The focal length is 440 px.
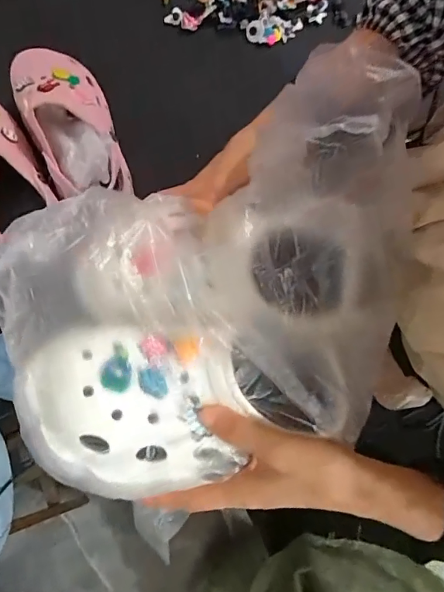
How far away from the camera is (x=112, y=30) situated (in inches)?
26.07

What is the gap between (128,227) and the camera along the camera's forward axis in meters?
0.308

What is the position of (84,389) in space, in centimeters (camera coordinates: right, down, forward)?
(-9.6, 6.4, 29.2)

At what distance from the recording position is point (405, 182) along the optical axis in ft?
1.140

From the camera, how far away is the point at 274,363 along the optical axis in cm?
31.6

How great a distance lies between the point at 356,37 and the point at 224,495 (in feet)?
1.254

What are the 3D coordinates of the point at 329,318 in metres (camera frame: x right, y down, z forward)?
(0.080, 0.017, 0.348)

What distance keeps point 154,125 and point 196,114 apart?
70 millimetres

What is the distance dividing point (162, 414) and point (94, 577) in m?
1.195

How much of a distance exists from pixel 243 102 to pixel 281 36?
10.4cm

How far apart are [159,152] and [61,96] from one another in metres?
0.222

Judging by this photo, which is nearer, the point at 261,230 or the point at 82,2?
the point at 261,230

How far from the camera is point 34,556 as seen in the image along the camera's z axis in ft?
3.945

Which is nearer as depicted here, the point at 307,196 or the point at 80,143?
the point at 307,196

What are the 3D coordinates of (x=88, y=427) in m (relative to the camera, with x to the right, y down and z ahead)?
(-0.092, 0.090, 0.290)

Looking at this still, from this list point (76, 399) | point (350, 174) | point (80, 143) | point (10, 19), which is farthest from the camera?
point (10, 19)

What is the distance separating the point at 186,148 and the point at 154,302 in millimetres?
467

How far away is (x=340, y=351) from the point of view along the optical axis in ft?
1.120

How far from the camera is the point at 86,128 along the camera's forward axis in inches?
20.55

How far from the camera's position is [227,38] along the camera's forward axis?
26.15 inches

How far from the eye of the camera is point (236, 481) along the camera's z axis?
1.024 feet

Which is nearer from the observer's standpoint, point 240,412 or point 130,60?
point 240,412

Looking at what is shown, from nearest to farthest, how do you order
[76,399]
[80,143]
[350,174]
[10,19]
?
[76,399] → [350,174] → [80,143] → [10,19]
